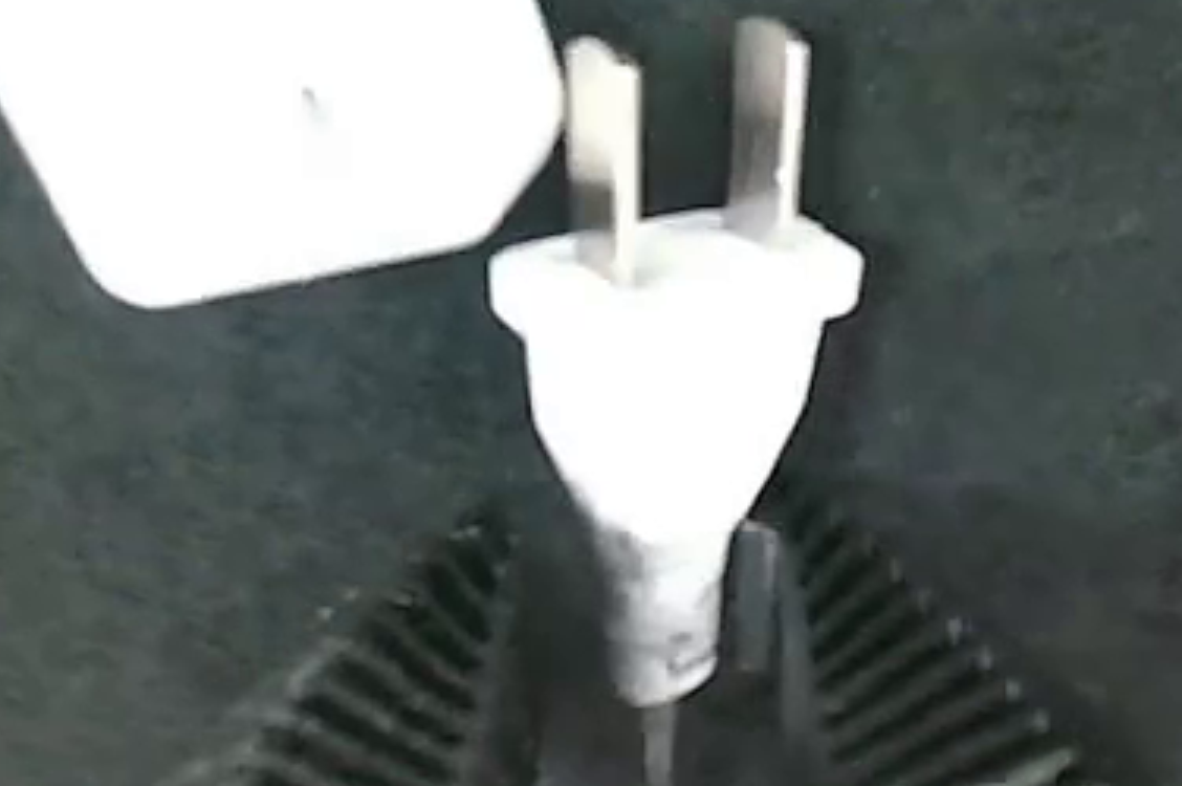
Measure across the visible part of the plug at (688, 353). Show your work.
Physical size: about 2.4 cm
Opposite edges: (530, 396), (852, 310)
Apparent size = sqrt((852 - 530)^2 + (396 - 310)^2) = 333 px
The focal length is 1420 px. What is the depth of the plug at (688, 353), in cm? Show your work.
Depth = focal length * physical size / apparent size = 1420 * 2.4 / 333 = 10.2 cm
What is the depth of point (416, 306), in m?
0.112
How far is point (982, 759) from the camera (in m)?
0.093
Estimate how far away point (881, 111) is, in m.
0.100
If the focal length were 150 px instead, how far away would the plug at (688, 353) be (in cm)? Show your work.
Depth = focal length * physical size / apparent size = 150 * 2.4 / 333 = 1.1 cm
